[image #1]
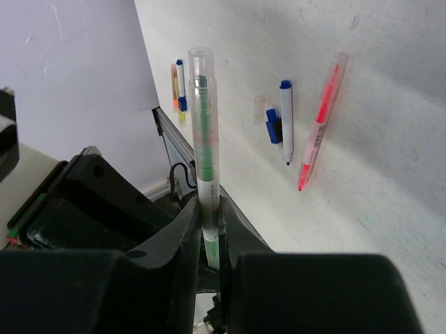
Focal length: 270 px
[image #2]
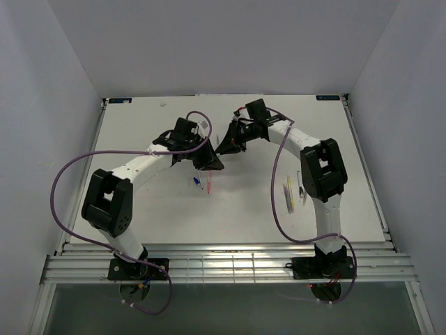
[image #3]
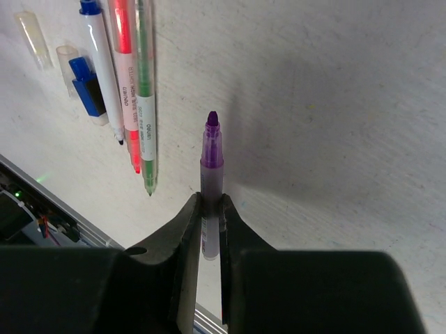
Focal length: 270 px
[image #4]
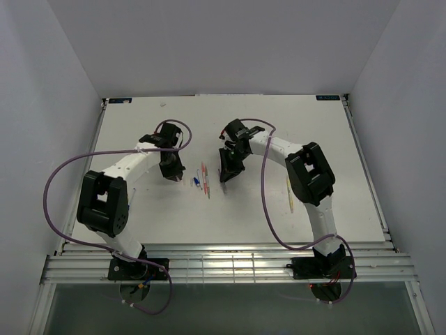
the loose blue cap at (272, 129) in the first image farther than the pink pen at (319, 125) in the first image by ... 5.2 centimeters.
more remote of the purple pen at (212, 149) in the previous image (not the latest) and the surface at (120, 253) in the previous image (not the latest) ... The purple pen at (212, 149) in the previous image (not the latest).
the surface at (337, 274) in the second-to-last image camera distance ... 3.2 centimeters.
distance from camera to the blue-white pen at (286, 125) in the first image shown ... 25.1 centimeters.
